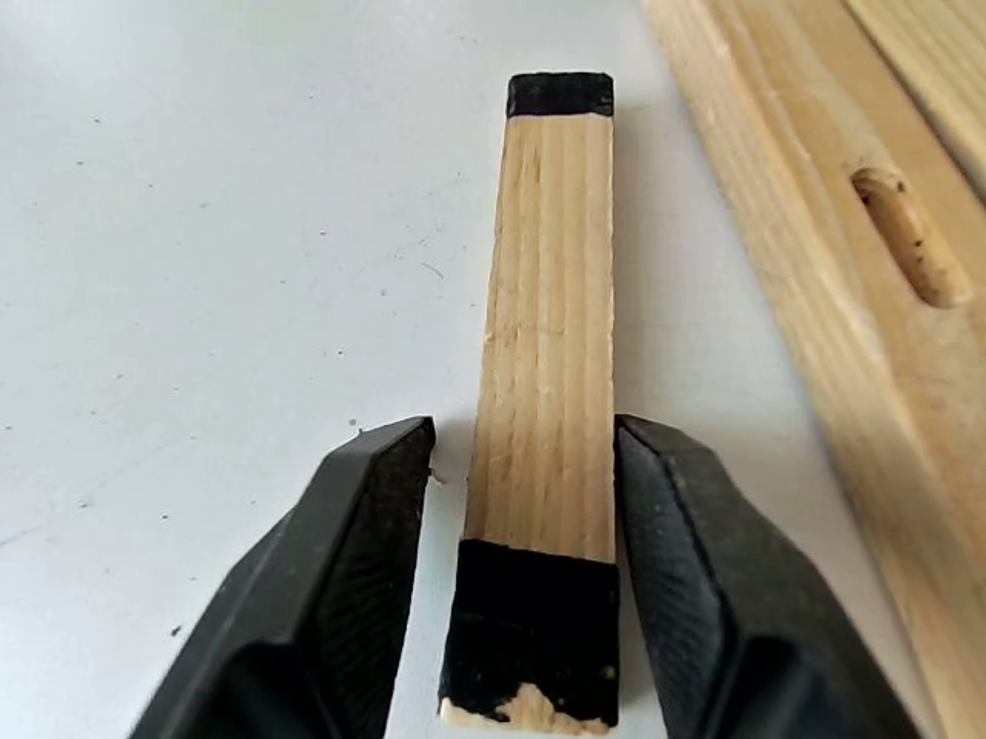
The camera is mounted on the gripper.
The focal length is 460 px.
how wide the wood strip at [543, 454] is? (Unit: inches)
Roughly 1.1 in.
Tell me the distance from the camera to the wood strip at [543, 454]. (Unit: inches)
Roughly 3.6 in.
